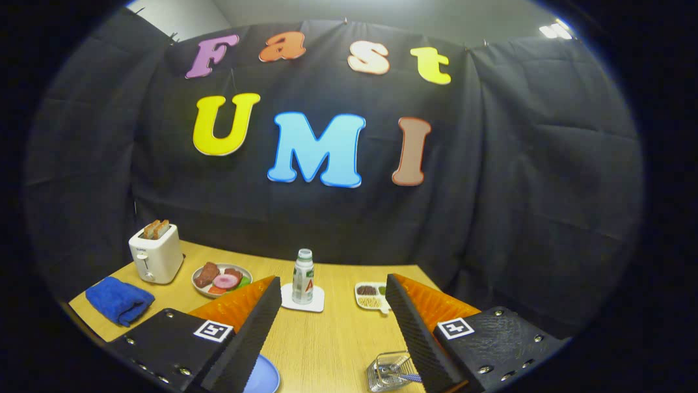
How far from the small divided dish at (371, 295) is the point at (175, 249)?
approximately 68.9 cm
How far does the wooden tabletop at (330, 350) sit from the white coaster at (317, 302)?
approximately 20.6 cm
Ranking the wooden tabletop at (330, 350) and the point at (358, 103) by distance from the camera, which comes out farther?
the point at (358, 103)
